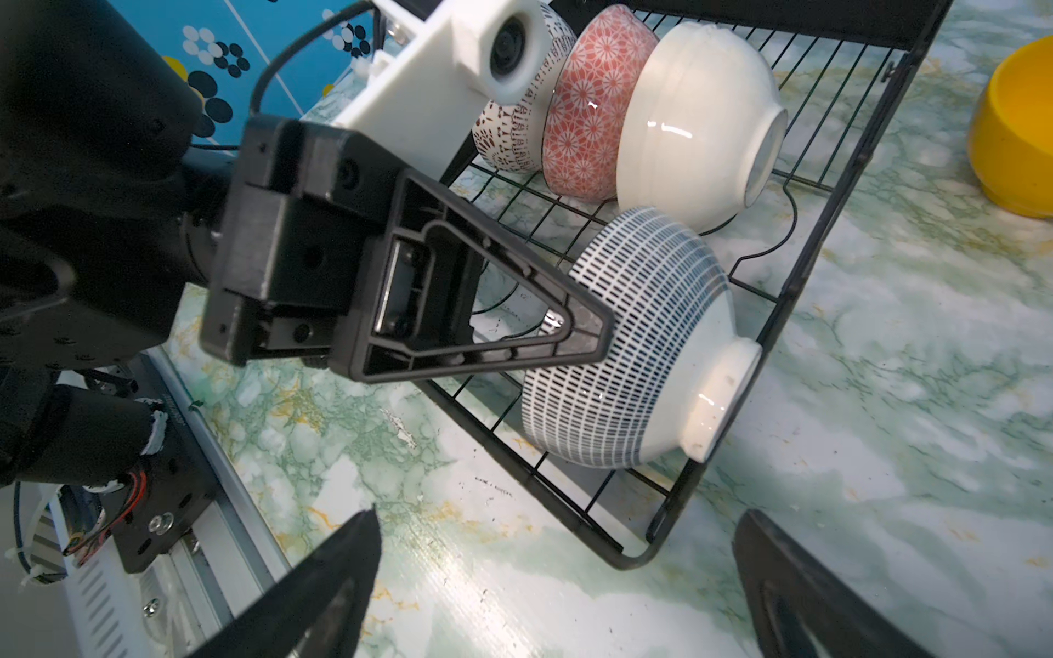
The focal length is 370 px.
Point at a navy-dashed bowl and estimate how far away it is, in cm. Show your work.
Position in the image: (637, 352)
Opposite edges: (599, 468), (699, 238)
Size in pixels = √((699 − 599)² + (468 − 238)²) = 251 px
Physical size ≈ 9.6 cm
Distance from the camera = focal length × physical size / size in pixels = 370 × 9.6 / 251 = 14.2 cm
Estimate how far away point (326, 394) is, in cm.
29.6
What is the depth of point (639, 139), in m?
0.199
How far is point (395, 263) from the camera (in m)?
0.121
